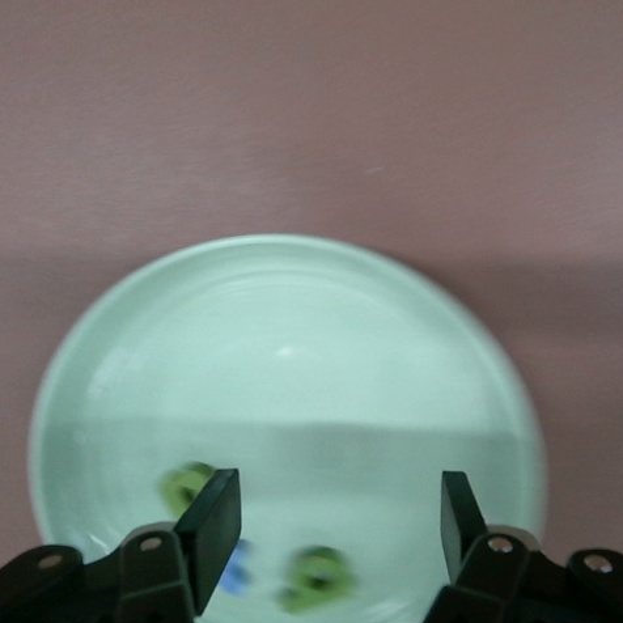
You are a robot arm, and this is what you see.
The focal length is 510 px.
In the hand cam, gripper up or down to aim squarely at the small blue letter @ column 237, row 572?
Down

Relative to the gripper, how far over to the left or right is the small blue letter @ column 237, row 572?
Left: 4.9 centimeters

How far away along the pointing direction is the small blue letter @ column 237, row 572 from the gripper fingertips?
About 5.7 centimeters

